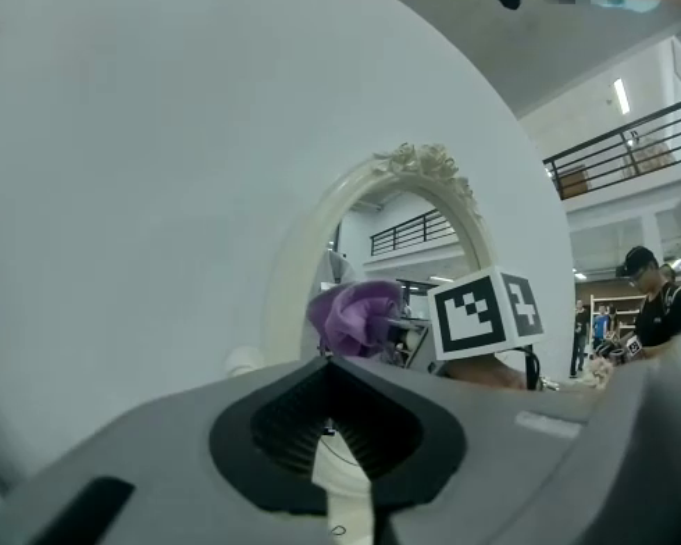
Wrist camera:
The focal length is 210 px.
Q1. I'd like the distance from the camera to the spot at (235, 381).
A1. 7.9 cm

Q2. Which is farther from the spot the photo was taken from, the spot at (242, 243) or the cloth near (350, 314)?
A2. the cloth near (350, 314)

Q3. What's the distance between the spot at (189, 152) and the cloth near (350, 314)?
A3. 32.0 cm

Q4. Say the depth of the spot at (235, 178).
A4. 24.7 cm

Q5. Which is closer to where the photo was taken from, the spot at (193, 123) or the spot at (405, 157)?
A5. the spot at (193, 123)

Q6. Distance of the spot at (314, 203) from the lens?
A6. 28.9 cm

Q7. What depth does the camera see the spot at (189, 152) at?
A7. 21.9 cm

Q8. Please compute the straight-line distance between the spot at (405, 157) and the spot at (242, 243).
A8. 31.4 cm

